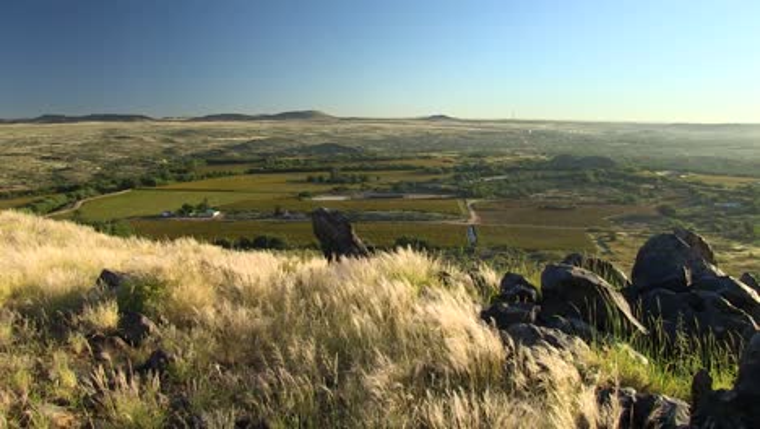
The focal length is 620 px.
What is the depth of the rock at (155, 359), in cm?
589.8
